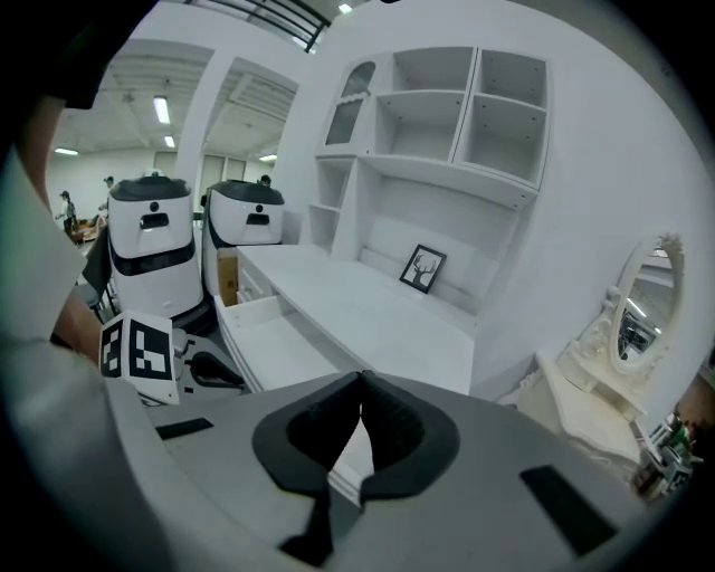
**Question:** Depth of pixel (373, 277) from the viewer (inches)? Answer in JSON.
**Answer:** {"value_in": 32.3}

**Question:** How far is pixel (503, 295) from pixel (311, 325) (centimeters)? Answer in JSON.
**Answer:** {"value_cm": 64.3}

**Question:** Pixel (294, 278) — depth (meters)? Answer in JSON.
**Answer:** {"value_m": 0.574}

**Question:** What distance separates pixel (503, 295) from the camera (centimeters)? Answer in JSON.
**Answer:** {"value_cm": 44.0}

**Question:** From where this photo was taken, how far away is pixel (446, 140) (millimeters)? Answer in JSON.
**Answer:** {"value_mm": 626}

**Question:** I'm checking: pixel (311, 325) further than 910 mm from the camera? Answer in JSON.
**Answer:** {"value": false}

